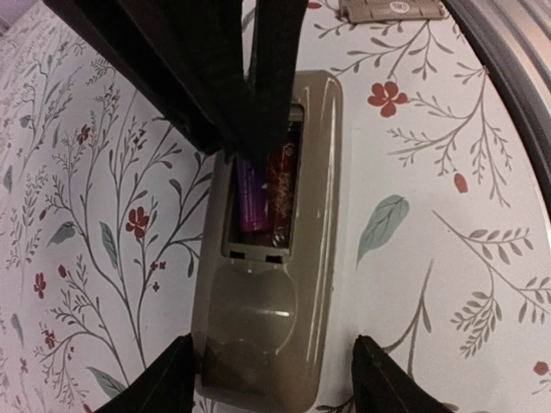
Can you confirm the jaws are lined up with the dark purple battery to within 1 inch?
A. Yes
B. No
B
Is the dark purple battery beyond where the jaws end up after a 2.3 inches advance along their pointing direction?
A. No
B. Yes
A
